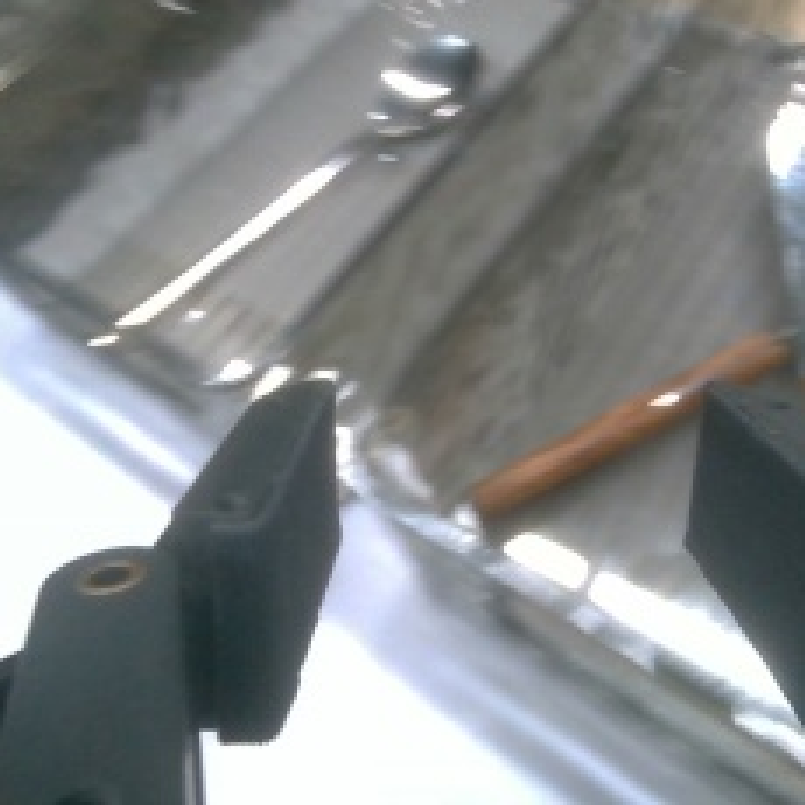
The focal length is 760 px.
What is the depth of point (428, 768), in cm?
18.8
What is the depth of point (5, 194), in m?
0.292
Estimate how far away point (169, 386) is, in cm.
26.1
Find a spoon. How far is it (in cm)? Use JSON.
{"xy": [425, 85], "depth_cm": 29.0}
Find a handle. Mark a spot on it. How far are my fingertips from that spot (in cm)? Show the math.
Where the fingertips would meet: at (507, 430), depth ≈ 11.2 cm
Handle: at (754, 358), depth ≈ 22.5 cm
Forward = object depth − fingertip depth = 22.5 − 11.2 = 11.3 cm
Right of the fingertips ≈ 8.2 cm
Down from the fingertips ≈ -1.4 cm
Straight-line distance = √(forward² + right² + down²) = √(11.3² + 8.2² + (-1.4)²) = 14.0 cm
